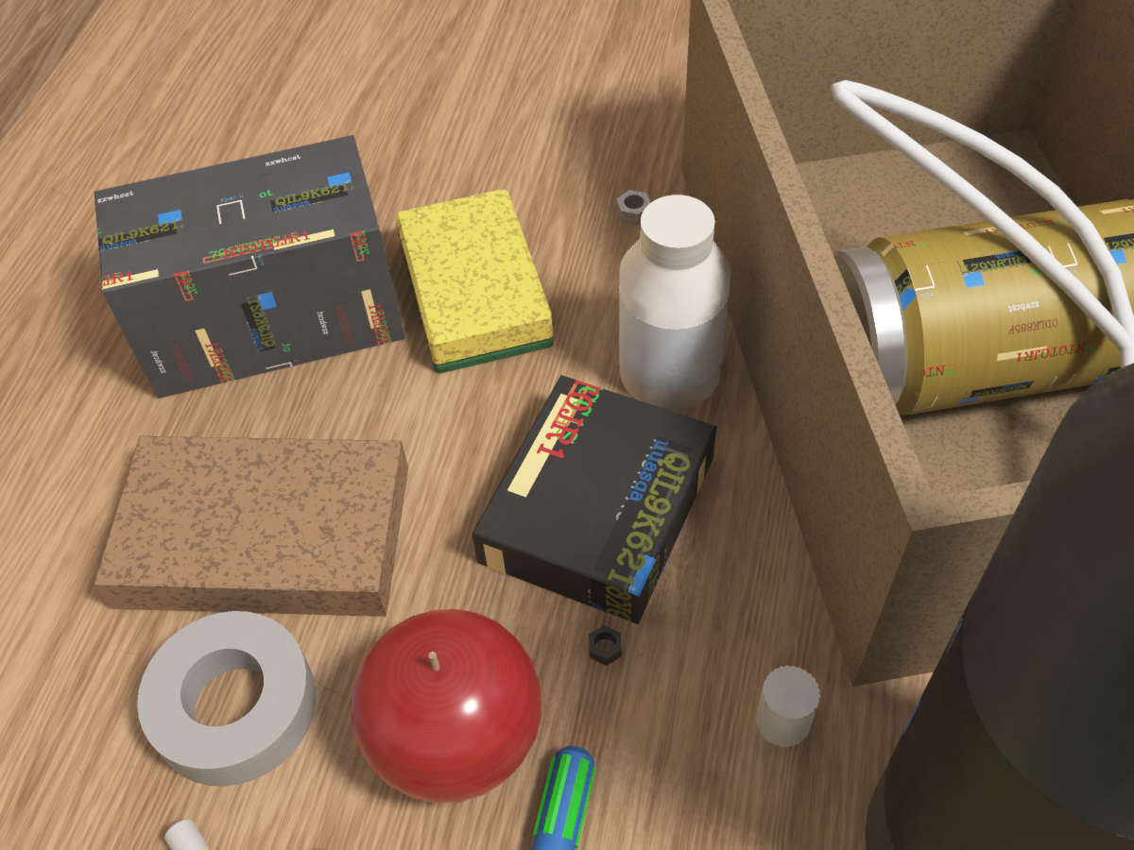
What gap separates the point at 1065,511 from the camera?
246 millimetres

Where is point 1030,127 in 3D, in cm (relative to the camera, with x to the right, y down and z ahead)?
(25.0, -16.0, 65.1)

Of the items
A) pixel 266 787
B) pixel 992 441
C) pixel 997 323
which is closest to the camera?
pixel 266 787

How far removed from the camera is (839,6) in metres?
0.57

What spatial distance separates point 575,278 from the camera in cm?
60.6

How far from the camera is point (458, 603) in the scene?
0.50 metres

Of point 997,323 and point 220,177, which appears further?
point 220,177

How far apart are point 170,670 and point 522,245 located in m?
0.25

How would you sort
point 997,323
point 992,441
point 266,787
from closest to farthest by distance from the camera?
point 266,787
point 997,323
point 992,441

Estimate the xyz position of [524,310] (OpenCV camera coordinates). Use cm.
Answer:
(-2.0, -5.3, 56.3)

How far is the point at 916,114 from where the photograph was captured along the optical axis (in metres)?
0.51

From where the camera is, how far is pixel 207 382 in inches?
22.51

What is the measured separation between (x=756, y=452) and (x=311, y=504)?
196 mm

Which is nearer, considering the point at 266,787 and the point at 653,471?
the point at 266,787

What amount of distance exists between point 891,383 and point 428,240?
23.4cm

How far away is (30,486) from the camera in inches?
21.46

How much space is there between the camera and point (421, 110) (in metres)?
0.69

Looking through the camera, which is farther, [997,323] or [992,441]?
[992,441]

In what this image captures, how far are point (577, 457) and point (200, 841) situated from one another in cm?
20.8

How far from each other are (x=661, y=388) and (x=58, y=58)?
0.55m

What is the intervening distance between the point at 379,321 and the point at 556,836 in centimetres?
25.6

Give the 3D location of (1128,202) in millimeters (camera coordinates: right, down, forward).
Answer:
(241, -96, 519)

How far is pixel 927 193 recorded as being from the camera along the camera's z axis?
2.060 ft
